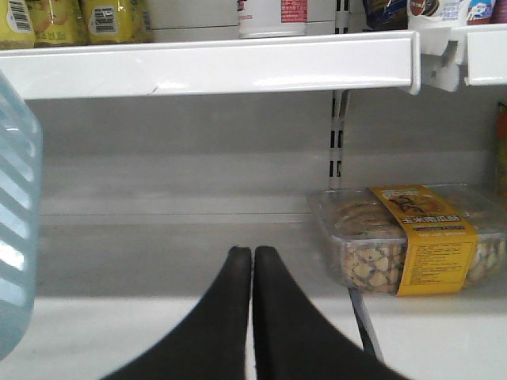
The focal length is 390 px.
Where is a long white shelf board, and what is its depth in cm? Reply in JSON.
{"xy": [361, 59], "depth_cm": 23.3}
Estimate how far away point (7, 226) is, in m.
0.197
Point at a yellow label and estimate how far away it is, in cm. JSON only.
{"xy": [442, 239], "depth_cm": 41.6}
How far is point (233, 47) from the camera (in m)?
0.239
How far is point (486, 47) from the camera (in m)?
0.206
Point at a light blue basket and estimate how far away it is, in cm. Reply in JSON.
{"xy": [20, 128], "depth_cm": 23.8}
